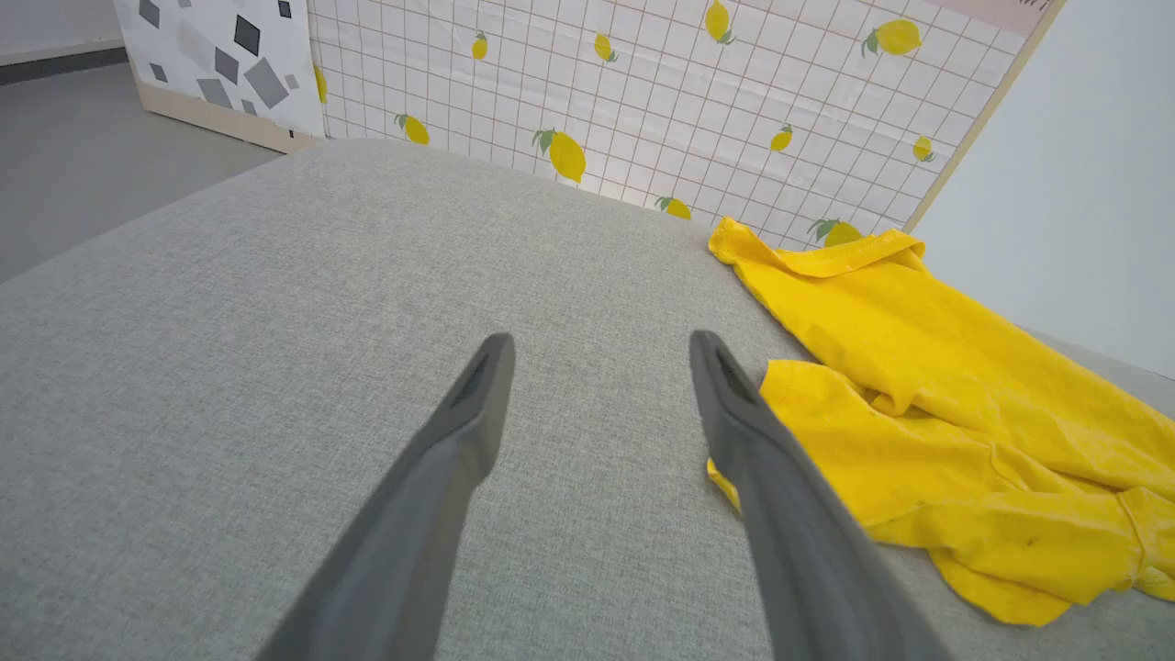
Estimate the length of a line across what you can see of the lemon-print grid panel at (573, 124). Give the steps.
True span ≈ 127.3 cm
Opposite edges: (325, 124), (974, 124)
Span in pixels = 974 - 325 = 649 px
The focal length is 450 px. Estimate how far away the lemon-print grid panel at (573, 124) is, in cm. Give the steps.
Depth = focal length × true span / span in pixels = 450 × 127.3 / 649 = 88.3 cm
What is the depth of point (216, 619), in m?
0.134
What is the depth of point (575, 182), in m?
0.941
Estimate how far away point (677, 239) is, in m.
0.386
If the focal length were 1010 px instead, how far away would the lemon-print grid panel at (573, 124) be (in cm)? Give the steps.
Depth = focal length × true span / span in pixels = 1010 × 127.3 / 649 = 198.1 cm
